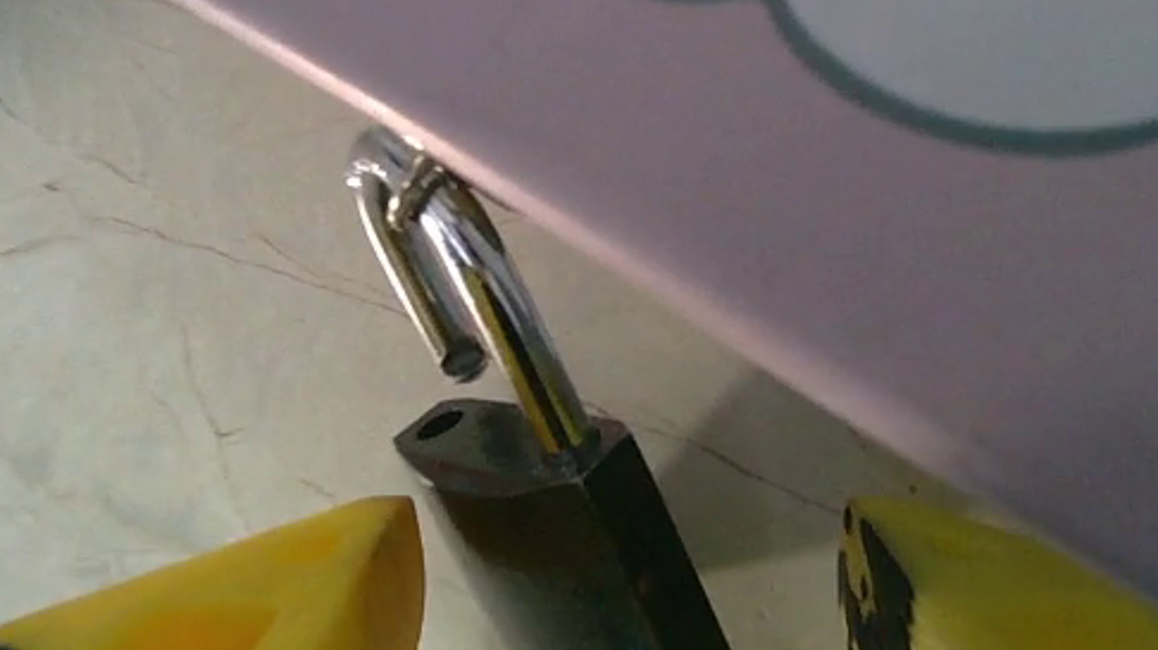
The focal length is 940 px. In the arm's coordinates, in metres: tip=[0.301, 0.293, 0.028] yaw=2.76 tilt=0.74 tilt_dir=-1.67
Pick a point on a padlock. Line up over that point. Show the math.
Padlock: pixel (580, 570)
Where the gripper would land: (628, 546)
Gap right in the picture ~ -0.002 m
Gap up in the picture ~ -0.001 m
Picture right, in the arm's axes = (cos(yaw), sin(yaw)) = (cos(2.76), sin(2.76)) = (-0.928, 0.372)
Picture up, in the arm's axes = (-sin(yaw), cos(yaw)) = (-0.372, -0.928)
Move = gap right * picture right + gap up * picture up = -0.002 * (-0.928, 0.372) + (-0.001) * (-0.372, -0.928) = (0.002, 0.000) m
Goal = tip + move = (0.301, 0.293) + (0.002, 0.000) = (0.303, 0.293) m
Distance to move = sqrt(0.002**2 + 0.000**2) = 0.002 m
Already lined up (within 0.02 m)? 0.002 < 0.02, so yes
